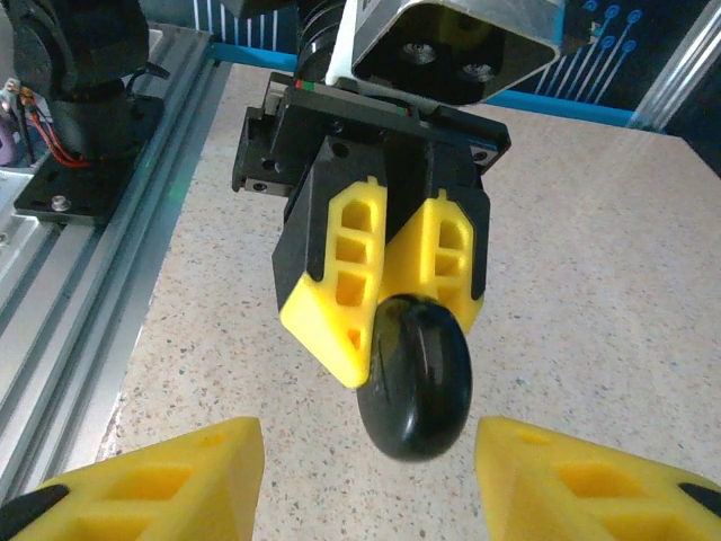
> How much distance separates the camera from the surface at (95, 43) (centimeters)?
Approx. 31.3 centimeters.
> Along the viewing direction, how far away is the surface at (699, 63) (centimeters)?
Approx. 67.7 centimeters.
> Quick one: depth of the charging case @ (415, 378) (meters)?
Approx. 0.118 meters.
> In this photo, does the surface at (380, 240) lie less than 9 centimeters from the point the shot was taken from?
No.
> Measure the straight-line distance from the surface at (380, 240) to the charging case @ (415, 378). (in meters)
Approx. 0.045 meters.
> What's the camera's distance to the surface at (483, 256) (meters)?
Approx. 0.155 meters.
